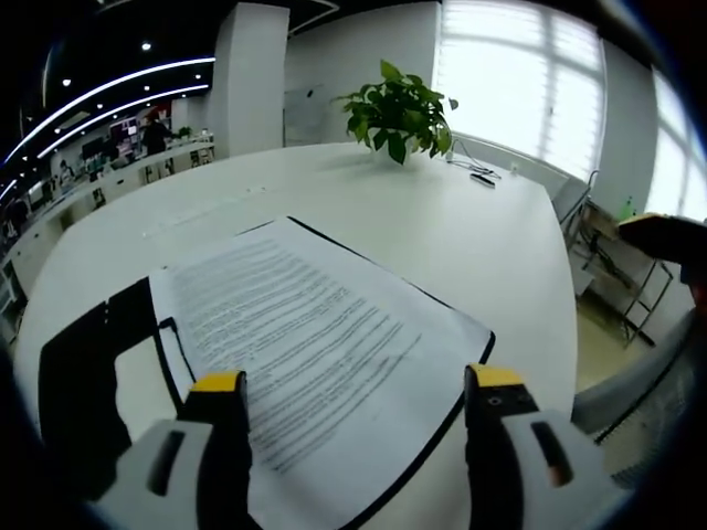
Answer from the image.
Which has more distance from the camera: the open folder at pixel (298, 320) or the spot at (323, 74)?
spot at (323, 74)

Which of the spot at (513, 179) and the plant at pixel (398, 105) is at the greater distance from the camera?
spot at (513, 179)

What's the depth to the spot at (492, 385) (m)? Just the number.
0.072

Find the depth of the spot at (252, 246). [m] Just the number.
0.257

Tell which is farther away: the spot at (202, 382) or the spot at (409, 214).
spot at (409, 214)

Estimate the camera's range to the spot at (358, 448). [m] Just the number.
0.098

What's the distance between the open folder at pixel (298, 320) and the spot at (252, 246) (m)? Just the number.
0.132

